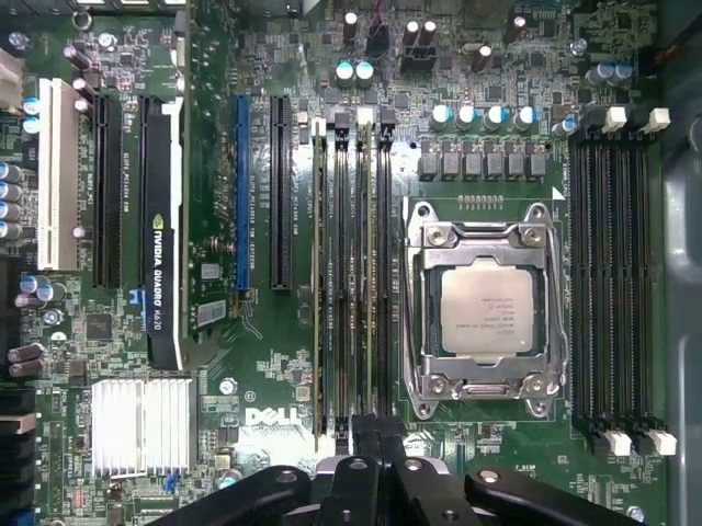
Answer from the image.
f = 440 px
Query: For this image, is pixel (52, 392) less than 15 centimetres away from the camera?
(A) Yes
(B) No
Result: B
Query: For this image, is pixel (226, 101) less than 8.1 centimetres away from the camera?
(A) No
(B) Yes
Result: A
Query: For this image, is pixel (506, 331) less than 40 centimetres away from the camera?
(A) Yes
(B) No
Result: A
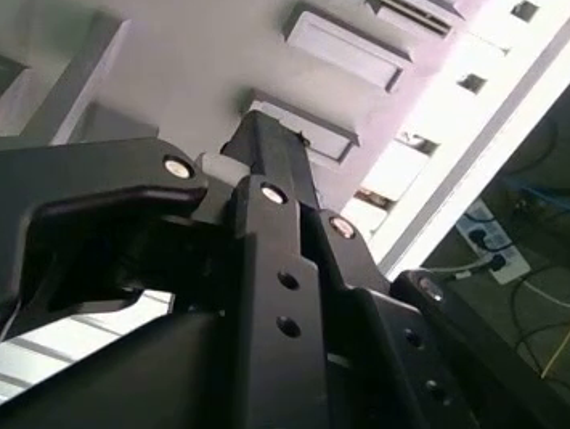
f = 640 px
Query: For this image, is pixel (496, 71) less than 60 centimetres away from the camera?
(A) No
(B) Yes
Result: B
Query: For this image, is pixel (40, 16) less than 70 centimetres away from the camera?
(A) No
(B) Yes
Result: B
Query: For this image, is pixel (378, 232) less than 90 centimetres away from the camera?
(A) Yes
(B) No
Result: A
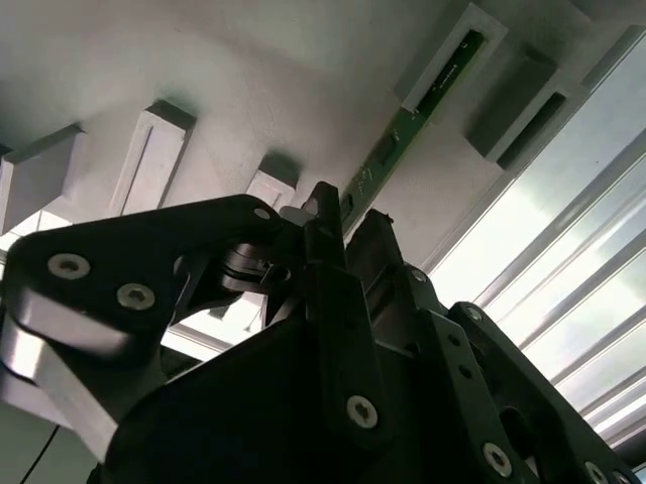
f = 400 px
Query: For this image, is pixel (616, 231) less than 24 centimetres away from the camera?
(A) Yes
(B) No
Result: A
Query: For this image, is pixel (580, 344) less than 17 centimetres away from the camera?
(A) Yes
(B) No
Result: B
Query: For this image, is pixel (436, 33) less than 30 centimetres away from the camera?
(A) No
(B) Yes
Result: B
